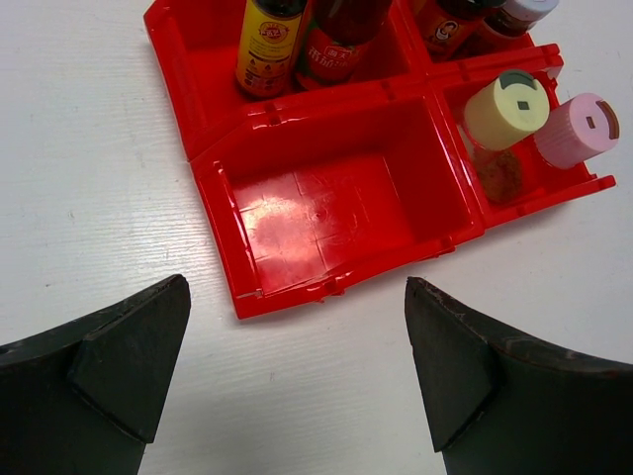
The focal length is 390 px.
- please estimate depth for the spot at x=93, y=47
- 0.302 m.
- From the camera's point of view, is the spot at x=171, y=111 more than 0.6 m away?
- No.
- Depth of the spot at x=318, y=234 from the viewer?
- 0.320 m.
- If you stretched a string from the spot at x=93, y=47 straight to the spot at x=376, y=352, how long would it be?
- 0.331 m.
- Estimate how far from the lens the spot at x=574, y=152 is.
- 0.280 m.
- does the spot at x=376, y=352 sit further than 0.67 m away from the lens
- No.
